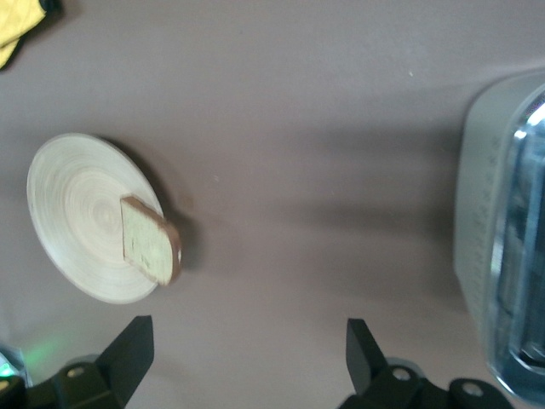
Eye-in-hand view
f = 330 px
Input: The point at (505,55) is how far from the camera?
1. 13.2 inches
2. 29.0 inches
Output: 1
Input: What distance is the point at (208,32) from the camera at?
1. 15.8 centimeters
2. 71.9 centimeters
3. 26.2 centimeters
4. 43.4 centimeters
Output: 4
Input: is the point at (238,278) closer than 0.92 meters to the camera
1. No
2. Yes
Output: 2
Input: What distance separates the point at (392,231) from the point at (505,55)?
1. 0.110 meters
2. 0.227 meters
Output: 2
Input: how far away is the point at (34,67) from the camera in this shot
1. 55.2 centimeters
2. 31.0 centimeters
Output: 1
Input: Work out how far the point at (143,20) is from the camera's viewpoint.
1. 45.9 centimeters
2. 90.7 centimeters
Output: 1
